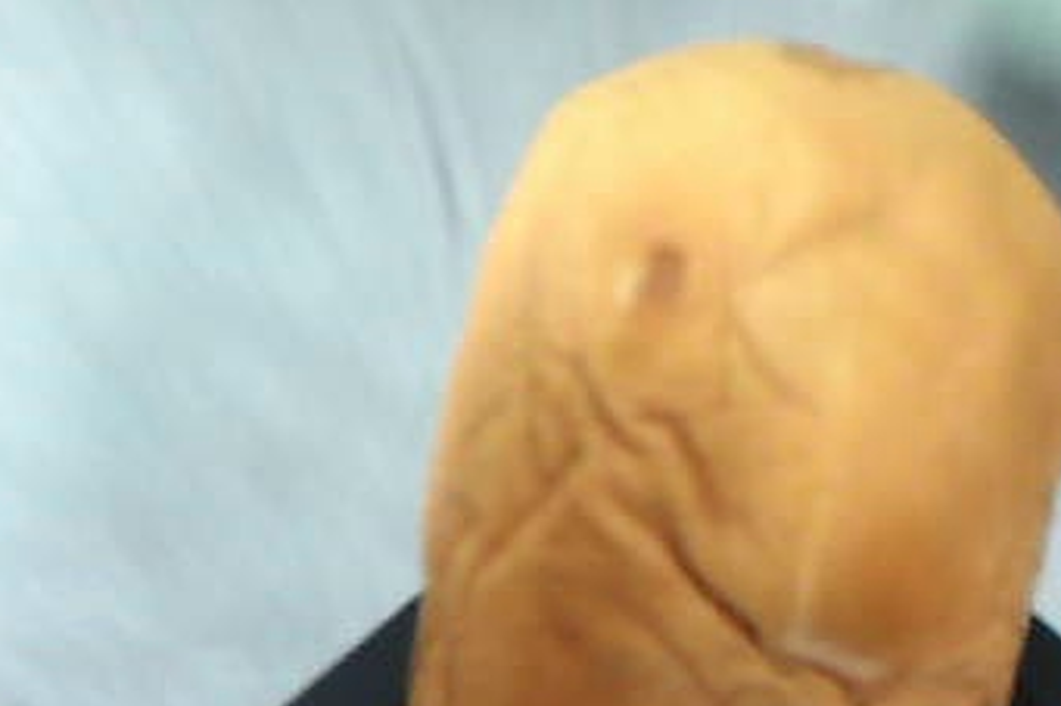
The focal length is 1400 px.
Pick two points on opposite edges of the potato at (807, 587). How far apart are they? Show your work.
Real size ≈ 4.1 cm
Opposite edges: (429, 502), (1020, 635)
Apparent size = √((1020 - 429)² + (635 - 502)²) = 606 px
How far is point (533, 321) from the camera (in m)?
0.090
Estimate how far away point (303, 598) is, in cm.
25.7
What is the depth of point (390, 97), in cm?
23.3
